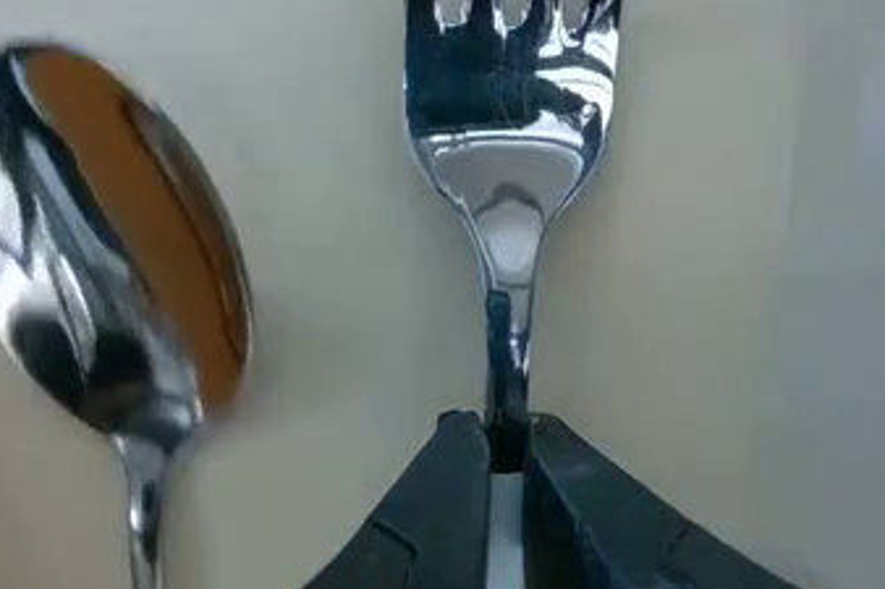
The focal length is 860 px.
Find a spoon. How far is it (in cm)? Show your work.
Location: (98, 247)
Edge pixels: (25, 365), (240, 258)
Span in the image = sqrt((240 - 25)^2 + (365 - 258)^2) = 240 px
Real span: about 3.1 cm
Depth = focal length * real span / span in the image = 860 * 3.1 / 240 = 11.1 cm
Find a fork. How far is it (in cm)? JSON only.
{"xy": [506, 77], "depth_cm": 11.4}
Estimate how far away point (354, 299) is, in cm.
13.2
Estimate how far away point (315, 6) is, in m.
0.125
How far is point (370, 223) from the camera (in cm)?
13.0
